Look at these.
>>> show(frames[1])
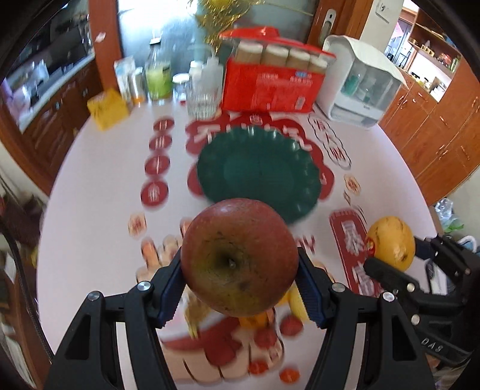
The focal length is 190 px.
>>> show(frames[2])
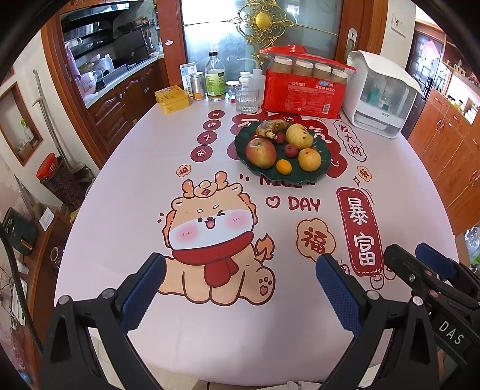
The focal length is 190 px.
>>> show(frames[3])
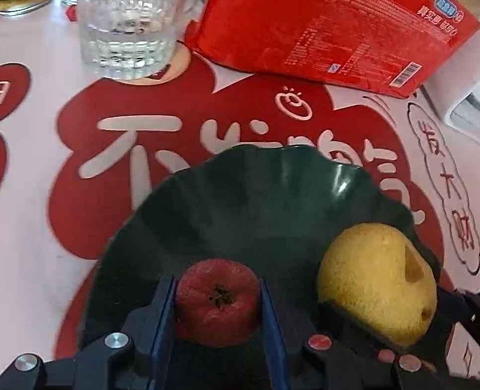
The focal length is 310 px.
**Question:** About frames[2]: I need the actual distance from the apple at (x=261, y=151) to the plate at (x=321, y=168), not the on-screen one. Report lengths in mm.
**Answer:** about 150 mm

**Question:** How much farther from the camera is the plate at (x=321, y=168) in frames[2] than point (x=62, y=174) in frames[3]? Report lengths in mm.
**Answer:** 232 mm

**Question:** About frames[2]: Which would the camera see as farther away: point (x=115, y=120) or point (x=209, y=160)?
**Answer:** point (x=115, y=120)

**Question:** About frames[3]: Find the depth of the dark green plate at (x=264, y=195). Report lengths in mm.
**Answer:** about 175 mm

